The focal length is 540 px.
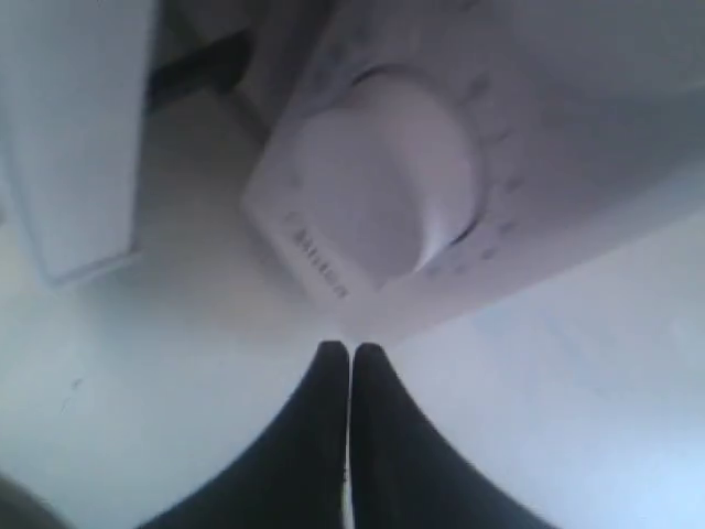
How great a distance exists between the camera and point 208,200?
24.9cm

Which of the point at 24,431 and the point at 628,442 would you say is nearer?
the point at 24,431

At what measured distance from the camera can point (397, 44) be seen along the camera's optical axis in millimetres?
125

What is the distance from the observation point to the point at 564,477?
0.258 metres

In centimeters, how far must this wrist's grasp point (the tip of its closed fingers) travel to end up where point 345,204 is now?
5.1

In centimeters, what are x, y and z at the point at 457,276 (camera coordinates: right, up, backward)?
(3.1, -1.0, -15.9)

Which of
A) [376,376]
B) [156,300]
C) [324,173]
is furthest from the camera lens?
[156,300]

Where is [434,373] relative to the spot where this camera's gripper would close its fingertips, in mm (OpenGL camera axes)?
(40, -30, -135)

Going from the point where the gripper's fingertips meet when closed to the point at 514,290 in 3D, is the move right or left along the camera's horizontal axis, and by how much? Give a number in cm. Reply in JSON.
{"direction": "right", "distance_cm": 4.6}

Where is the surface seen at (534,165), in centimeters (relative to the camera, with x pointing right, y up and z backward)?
(4.0, 1.7, -11.9)

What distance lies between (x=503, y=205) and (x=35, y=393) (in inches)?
6.93

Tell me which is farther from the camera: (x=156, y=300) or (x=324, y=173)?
(x=156, y=300)

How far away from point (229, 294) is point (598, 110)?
0.562 feet

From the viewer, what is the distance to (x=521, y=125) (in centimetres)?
11.6

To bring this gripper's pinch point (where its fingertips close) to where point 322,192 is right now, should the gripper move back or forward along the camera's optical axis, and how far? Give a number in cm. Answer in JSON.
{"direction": "forward", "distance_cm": 3.4}

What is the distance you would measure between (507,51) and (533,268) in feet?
0.187

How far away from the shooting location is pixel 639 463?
275 millimetres

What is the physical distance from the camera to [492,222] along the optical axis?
0.445 feet

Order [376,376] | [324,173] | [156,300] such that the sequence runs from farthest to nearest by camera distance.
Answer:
[156,300], [324,173], [376,376]

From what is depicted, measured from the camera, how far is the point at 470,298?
0.163 metres

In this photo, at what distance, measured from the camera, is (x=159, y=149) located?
249 millimetres

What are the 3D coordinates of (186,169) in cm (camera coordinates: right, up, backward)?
(-7.5, 3.4, -25.0)

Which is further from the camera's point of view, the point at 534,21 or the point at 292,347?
the point at 292,347

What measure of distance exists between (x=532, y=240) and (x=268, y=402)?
13.7cm

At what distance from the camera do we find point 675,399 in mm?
300

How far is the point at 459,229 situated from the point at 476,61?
0.043 meters

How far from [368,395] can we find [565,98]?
0.068 meters
